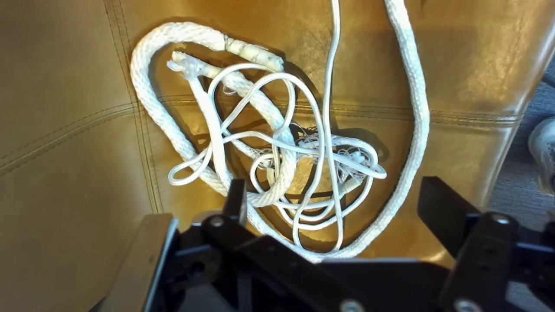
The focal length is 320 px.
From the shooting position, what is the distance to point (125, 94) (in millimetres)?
339

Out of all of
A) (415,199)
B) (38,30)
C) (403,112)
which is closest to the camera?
(38,30)

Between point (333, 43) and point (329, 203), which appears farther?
point (329, 203)

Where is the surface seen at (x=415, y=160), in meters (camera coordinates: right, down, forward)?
(0.146, 0.005, 0.335)

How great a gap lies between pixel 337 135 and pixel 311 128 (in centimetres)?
2.9

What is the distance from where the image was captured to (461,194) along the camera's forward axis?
359 millimetres

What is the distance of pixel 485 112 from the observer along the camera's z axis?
30.9 cm

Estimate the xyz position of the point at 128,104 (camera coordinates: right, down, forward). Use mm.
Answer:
(-160, -56, 342)

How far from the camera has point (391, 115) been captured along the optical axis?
32.5 centimetres

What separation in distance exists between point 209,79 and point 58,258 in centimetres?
23.0

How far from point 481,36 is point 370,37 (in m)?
0.094

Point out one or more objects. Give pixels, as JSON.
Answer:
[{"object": "tangled white rope", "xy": [288, 167]}]

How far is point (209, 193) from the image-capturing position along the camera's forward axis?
1.336ft

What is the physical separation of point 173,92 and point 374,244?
305 mm

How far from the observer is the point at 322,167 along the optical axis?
0.359 meters

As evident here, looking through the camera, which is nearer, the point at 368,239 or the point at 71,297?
the point at 71,297

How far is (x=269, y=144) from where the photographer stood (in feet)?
1.199

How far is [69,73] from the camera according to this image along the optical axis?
0.284m
